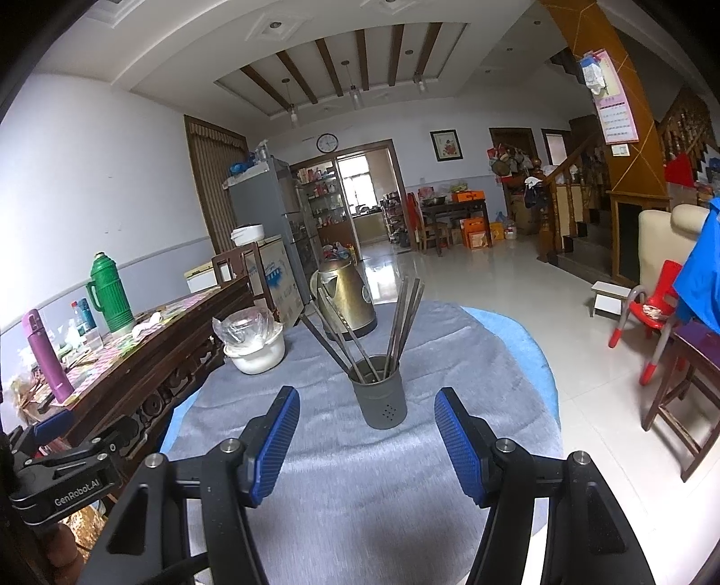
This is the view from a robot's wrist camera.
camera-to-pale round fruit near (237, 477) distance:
not in view
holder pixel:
(380, 401)
